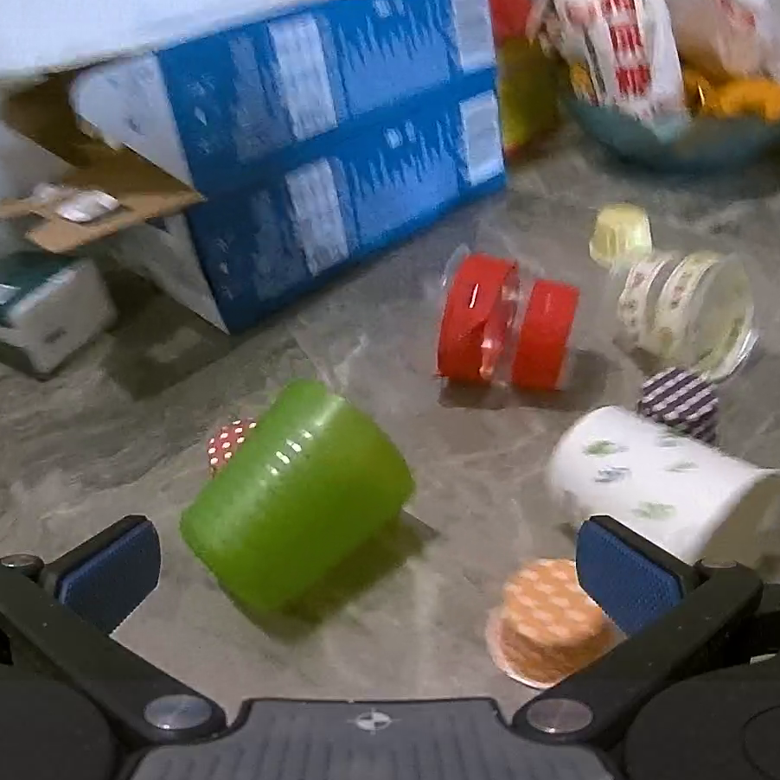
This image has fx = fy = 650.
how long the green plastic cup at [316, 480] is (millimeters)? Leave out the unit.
89
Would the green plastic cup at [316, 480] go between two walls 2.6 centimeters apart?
no
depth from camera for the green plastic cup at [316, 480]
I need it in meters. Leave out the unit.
0.247
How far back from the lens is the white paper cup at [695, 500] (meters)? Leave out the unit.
0.191
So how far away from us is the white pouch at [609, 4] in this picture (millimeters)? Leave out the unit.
455
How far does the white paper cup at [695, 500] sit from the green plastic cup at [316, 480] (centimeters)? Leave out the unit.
14.0
